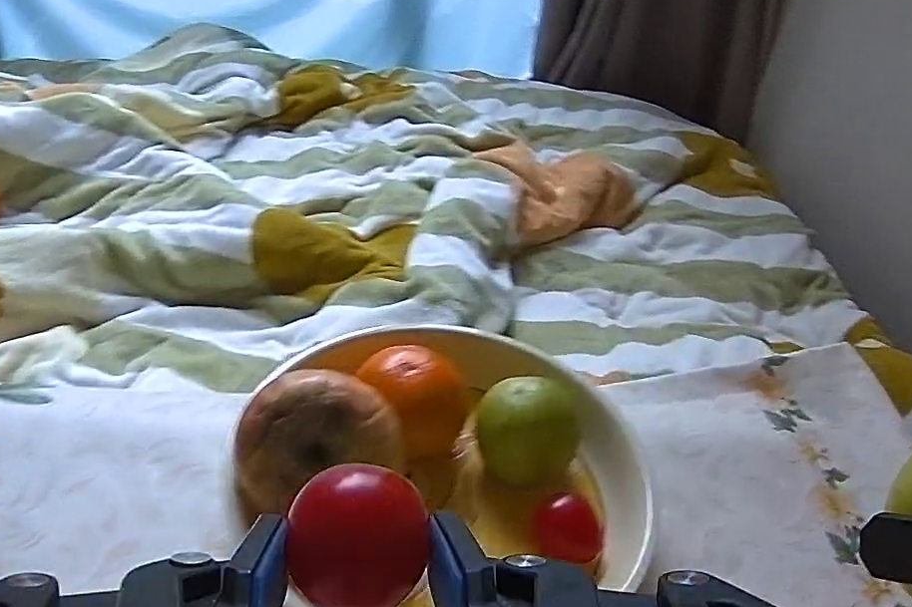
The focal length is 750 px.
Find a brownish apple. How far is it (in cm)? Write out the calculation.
Pixel: (310, 430)
Edges: (234, 462), (387, 405)
Size in the image = √((387 - 234)² + (462 - 405)²) = 163 px
Actual size ≈ 6.6 cm
Distance = focal length × actual size / size in the image = 750 × 6.6 / 163 = 30.4 cm
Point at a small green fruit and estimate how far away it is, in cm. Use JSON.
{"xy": [529, 427], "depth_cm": 33.5}
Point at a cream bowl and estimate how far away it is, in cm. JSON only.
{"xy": [632, 464], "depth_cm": 33.8}
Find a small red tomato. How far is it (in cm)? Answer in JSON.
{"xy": [567, 526], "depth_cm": 31.3}
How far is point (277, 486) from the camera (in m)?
0.290
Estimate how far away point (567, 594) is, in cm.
9.4
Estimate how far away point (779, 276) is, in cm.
81.9
